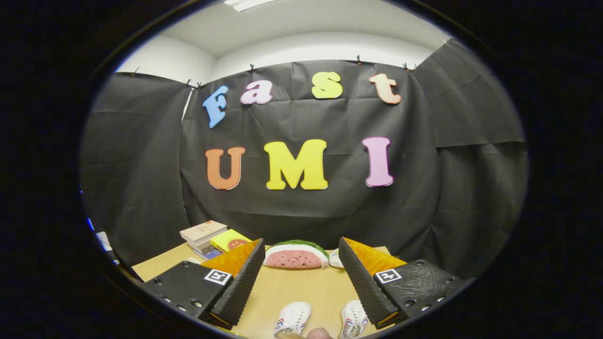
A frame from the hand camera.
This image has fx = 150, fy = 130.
### does the spot at pixel column 405, row 246 sit further than 500 mm away from the lens
True or false?
true

### does the spot at pixel column 328, row 152 sit further than 2000 mm away from the lens
True or false?
false

### does the spot at pixel column 302, row 138 sit further than 530 mm away from the lens
True or false?
true

### does the spot at pixel column 300, row 260 sit further than 300 mm away from the lens
True or false?
true

### does the spot at pixel column 240, row 197 sit further than 500 mm away from the lens
True or false?
true

### does the spot at pixel column 326, row 115 sit further than 1000 mm away from the lens
True or false?
false

### i need the depth for the spot at pixel column 317, row 203
Answer in mm.
815

